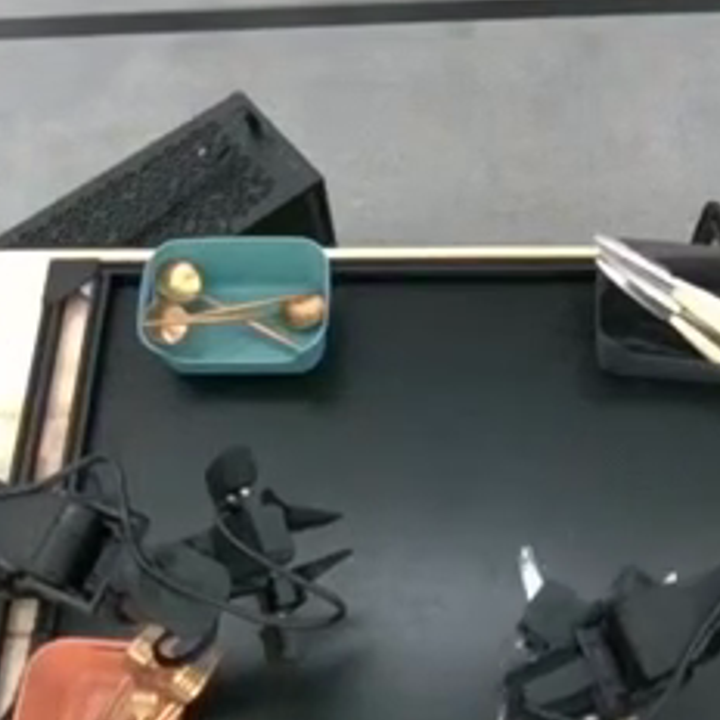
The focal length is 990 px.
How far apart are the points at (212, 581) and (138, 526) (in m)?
0.080
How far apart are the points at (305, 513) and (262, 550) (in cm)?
10.8
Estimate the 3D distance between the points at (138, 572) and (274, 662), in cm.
17.1
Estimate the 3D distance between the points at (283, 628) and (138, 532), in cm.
14.0
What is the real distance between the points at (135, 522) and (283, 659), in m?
0.162
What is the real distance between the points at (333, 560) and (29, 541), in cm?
24.9
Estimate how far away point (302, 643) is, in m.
0.789
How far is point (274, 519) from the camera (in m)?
0.770
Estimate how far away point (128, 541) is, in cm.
73.6
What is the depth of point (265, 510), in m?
0.767
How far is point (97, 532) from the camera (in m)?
0.743
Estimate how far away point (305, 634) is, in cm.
79.4
